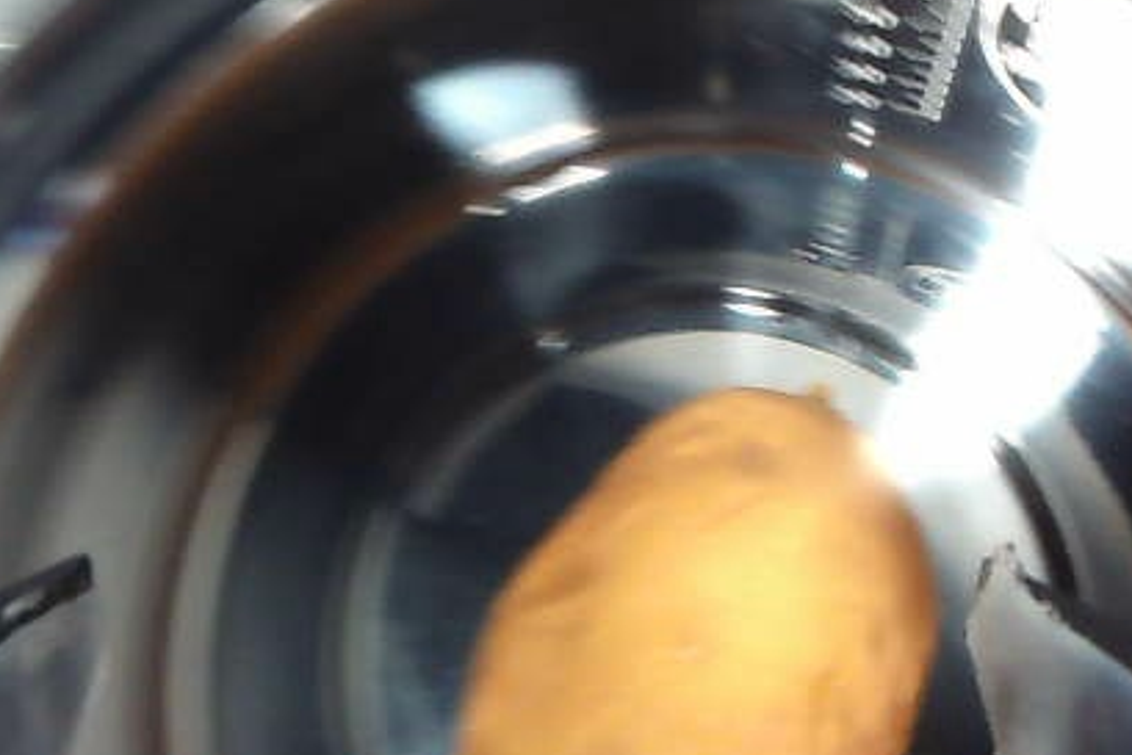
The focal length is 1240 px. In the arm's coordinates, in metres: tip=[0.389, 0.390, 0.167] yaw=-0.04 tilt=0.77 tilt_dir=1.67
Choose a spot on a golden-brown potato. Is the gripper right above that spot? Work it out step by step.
Golden-brown potato: at (701, 670)
Where the gripper would land: (573, 643)
Gap right in the image ~ 0.017 m
Gap up in the image ~ -0.004 m
Image right, in the arm's axes = (cos(yaw), sin(yaw)) = (cos(-0.04), sin(-0.04)) = (0.999, -0.040)
Image up, in the arm's axes = (-sin(yaw), cos(yaw)) = (0.040, 0.999)
Move = gap right * image right + gap up * image up = 0.017 * (0.999, -0.040) + (-0.004) * (0.040, 0.999) = (0.017, -0.005) m
New position = tip + move = (0.389, 0.390) + (0.017, -0.005) = (0.406, 0.385) m
Distance to move = sqrt(0.017**2 + (-0.005)**2) = 0.018 m
Lined up (within 0.02 m)? 0.018 < 0.02, so yes
